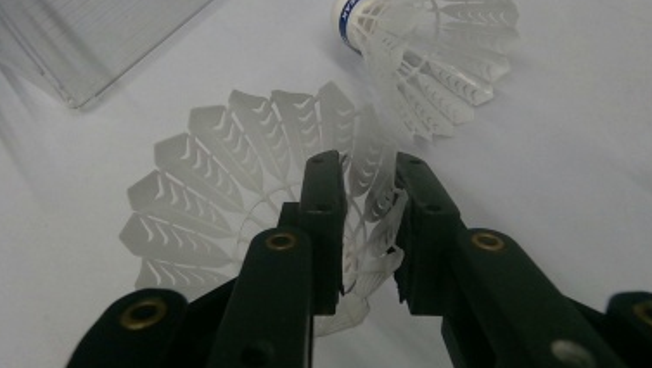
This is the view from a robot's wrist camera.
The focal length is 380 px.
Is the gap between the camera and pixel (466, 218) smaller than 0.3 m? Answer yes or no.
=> yes
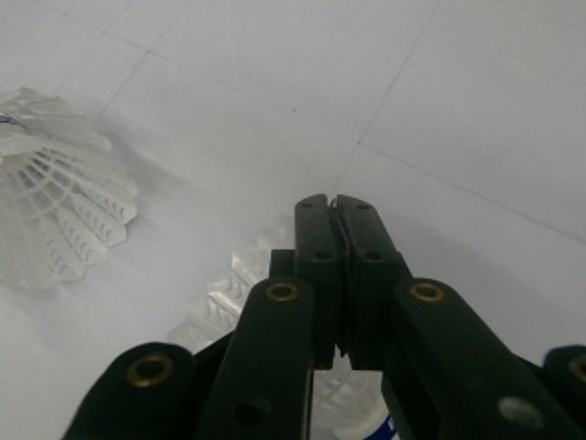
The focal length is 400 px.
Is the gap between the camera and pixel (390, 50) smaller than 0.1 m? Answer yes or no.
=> no
